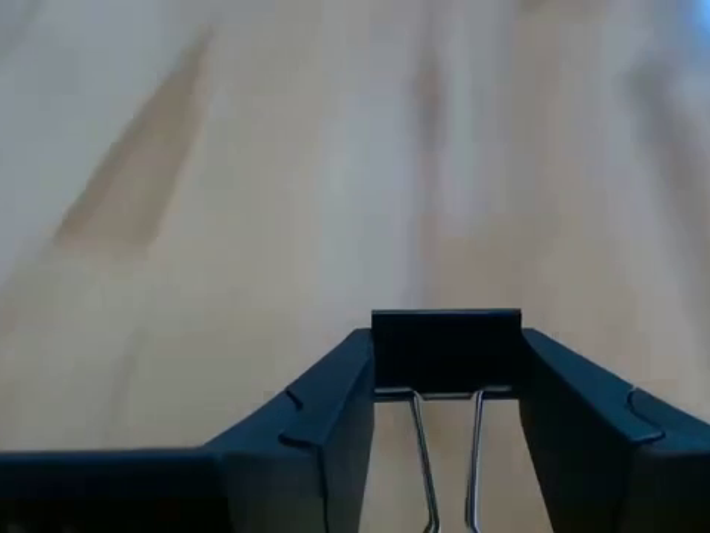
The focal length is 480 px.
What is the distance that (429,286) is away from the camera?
0.480 ft

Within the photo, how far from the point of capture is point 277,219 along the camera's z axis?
159 millimetres

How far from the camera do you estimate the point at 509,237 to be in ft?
0.510

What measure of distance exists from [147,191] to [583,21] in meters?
0.206

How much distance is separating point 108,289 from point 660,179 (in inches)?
7.50

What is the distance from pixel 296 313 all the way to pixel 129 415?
4.9 centimetres

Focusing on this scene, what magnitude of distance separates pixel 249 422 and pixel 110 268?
104mm

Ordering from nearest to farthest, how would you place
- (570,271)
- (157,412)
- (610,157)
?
1. (157,412)
2. (570,271)
3. (610,157)

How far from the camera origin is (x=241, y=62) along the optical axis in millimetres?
198

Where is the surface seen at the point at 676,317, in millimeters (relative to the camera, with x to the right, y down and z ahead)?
(101, 16, 140)

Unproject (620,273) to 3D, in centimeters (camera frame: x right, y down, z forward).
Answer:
(8.7, 0.2, 14.8)

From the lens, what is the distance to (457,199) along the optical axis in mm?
163

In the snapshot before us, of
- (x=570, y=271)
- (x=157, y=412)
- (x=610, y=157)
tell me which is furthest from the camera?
(x=610, y=157)

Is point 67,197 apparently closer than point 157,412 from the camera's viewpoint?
No

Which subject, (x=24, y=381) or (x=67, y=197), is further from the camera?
(x=67, y=197)

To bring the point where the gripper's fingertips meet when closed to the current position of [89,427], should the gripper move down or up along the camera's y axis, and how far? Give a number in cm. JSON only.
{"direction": "down", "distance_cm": 2.1}

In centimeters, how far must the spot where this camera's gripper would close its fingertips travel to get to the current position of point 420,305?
3.6

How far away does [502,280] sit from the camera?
14.7 centimetres

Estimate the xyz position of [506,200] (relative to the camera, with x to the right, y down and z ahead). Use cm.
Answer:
(5.3, -2.3, 16.4)

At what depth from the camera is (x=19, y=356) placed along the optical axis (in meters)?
0.136

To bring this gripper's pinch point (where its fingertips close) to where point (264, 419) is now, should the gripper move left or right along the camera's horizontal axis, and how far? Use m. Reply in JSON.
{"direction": "left", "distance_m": 0.034}

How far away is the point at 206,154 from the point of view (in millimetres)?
173

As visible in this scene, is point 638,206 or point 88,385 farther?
point 638,206

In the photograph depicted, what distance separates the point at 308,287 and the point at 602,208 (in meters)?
0.106

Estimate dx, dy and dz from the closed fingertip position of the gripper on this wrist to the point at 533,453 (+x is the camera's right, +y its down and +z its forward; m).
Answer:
(0.012, 0.017, -0.020)

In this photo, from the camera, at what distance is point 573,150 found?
176mm

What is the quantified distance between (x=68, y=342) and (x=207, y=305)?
0.037m
